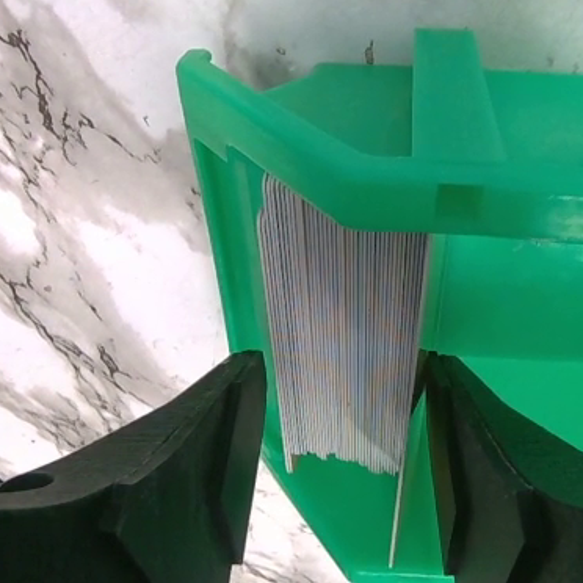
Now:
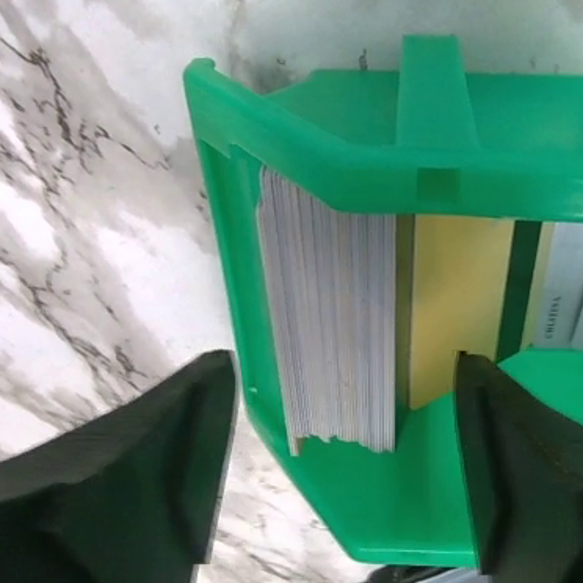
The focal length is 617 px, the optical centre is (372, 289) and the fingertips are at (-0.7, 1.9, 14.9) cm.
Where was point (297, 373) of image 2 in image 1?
[296, 388]
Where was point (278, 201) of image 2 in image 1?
[281, 211]
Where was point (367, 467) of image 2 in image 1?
[366, 488]
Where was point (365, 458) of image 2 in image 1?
[364, 478]
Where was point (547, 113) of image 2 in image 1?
[569, 118]
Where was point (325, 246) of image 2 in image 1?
[330, 261]
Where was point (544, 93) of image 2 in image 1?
[565, 95]
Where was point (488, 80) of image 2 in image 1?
[504, 79]
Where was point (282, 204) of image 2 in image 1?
[286, 215]
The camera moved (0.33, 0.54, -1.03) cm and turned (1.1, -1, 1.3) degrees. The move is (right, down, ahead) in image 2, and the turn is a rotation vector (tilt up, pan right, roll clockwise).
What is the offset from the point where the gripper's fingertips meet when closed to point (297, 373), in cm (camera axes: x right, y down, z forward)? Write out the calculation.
Same point in image 1: (296, 388)
Lens distortion: small
Corrected for the turn = (296, 388) rotated by (-1.1, 1, -1.3) degrees = (309, 402)
Disparity in y = 402 - 373 = 29 px
Pixels from centre = 402 - 289 = 113 px
Depth = (focal length * move down - pixels from centre * move ahead) / disparity = (617 * 0.54 - 113 * (-1.03)) / 29 = (333.18 - (-116.39)) / 29 = 449.57 / 29 = 15.5 cm
Right of the camera = (x - centre x) * depth / focal length = (297 - 372) * 15.5 / 617 = -1.9 cm
Down from the camera = (y - centre y) * depth / focal length = (373 - 289) * 15.5 / 617 = 2.1 cm
From the fingertips = (right, down, depth) - fingertips = (-1.9, 2.1, 15.5) - (-0.7, 1.9, 14.9) = (-1.2, 0.2, 0.6) cm
Between the fingers? yes
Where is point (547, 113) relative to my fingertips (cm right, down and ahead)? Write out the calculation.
Same point in image 1: (569, 118)
Lens distortion: small
Corrected for the turn = (569, 118) rotated by (-1.1, 1, -1.3) degrees = (576, 125)
Disparity in x = 576 - 547 = 29 px
Pixels from centre = 576 - 372 = 204 px
Depth = (focal length * move right - pixels from centre * move ahead) / disparity = (617 * 0.33 - 204 * (-1.03)) / 29 = (203.61 - (-210.12)) / 29 = 413.73 / 29 = 14.3 cm
Right of the camera = (x - centre x) * depth / focal length = (547 - 372) * 14.3 / 617 = 4.1 cm
Down from the camera = (y - centre y) * depth / focal length = (113 - 289) * 14.3 / 617 = -4.1 cm
From the fingertips = (right, down, depth) - fingertips = (4.1, -4.1, 14.3) - (-0.7, 1.9, 14.9) = (4.8, -6.0, -0.6) cm
Between the fingers? no
